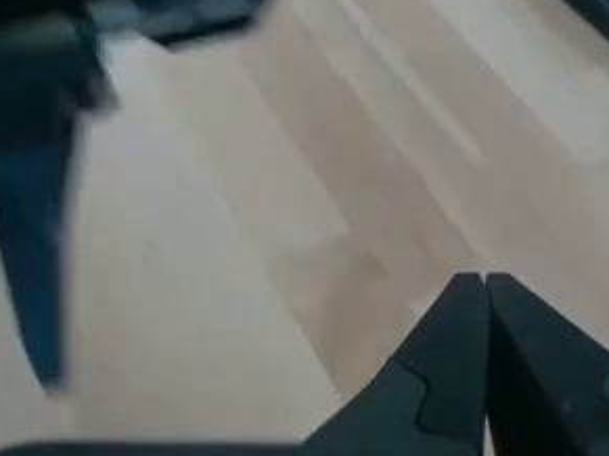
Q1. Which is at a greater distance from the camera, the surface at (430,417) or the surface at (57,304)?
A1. the surface at (57,304)

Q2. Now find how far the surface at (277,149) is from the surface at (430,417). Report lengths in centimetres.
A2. 31.7 cm

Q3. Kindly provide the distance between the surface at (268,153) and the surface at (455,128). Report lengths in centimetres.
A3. 10.9 cm

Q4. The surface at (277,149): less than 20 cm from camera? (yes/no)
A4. no

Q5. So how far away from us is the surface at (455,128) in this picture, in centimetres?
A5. 38.8 cm

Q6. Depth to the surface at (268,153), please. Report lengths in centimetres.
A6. 37.0 cm

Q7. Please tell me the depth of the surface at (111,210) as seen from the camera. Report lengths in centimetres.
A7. 34.4 cm

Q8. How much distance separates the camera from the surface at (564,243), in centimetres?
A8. 33.8 cm

